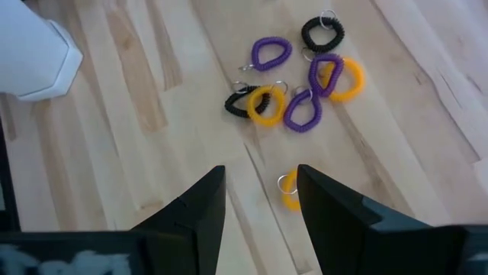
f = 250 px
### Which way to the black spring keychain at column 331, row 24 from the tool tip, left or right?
right

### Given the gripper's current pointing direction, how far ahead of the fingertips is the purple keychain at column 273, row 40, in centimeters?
25.6 cm

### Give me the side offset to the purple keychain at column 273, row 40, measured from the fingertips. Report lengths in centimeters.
3.0 cm to the right

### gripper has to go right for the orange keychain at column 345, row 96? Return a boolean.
true

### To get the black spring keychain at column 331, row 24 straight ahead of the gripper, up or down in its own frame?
up

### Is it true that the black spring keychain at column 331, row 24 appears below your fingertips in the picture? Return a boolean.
false

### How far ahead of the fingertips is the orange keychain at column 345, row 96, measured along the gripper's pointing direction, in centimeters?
20.2 cm

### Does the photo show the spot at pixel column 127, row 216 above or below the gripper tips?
below

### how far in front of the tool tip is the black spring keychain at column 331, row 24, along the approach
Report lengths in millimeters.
251 mm

